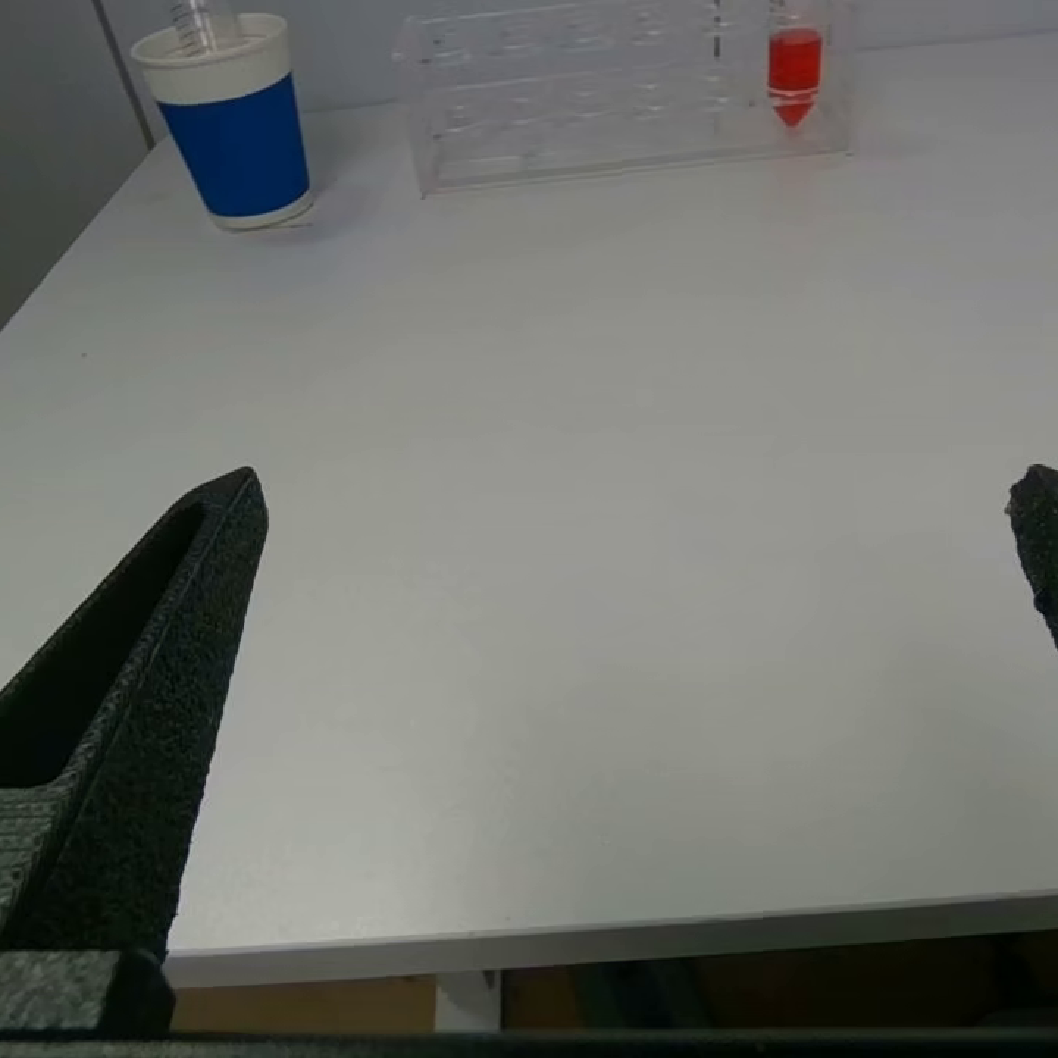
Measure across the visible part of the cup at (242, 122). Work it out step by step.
Real span ≈ 6.6 cm
Endpoints: (172, 137), (297, 111)
Span in pixels = √((297 - 172)² + (137 - 111)²) = 128 px
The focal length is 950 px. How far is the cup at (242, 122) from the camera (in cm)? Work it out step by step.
Depth = focal length × real span / span in pixels = 950 × 6.6 / 128 = 49.0 cm
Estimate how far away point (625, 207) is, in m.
0.494
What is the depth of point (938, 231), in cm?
44.1
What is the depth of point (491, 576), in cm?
30.7
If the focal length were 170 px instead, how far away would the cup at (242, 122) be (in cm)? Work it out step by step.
Depth = focal length × real span / span in pixels = 170 × 6.6 / 128 = 8.8 cm
